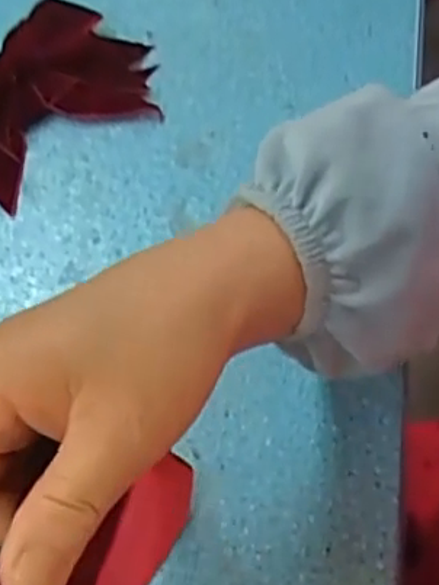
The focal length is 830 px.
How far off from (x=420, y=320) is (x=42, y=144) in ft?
0.888

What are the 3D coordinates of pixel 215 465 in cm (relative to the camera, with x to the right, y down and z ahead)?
(-0.1, 8.0, 38.4)

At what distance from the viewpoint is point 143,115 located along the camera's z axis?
496 mm

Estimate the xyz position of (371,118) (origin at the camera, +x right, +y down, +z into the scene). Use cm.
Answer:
(5.7, -6.6, 31.3)

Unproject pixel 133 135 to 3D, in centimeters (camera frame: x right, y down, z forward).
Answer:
(-5.0, -9.1, 48.9)

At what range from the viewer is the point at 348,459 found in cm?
38.0

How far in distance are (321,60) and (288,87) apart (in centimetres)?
3.1

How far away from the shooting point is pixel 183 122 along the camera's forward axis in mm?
490

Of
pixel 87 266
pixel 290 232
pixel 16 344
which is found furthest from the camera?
pixel 87 266

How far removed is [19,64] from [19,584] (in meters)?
0.338

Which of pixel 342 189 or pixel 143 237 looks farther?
pixel 143 237

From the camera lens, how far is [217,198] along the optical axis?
0.461 m

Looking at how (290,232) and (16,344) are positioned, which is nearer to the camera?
(16,344)

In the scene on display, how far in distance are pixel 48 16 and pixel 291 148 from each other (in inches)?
10.57

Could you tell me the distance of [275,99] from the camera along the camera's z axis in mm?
493

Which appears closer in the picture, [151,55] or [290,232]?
[290,232]

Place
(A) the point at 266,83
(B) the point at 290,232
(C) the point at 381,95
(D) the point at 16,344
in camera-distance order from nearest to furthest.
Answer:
(D) the point at 16,344 < (B) the point at 290,232 < (C) the point at 381,95 < (A) the point at 266,83

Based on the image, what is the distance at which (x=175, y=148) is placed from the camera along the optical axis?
482 millimetres

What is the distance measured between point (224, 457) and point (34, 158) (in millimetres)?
212

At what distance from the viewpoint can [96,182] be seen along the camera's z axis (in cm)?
47.4

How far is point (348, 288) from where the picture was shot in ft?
0.937

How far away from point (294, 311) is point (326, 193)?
4.1 centimetres

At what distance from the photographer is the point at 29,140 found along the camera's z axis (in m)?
0.491
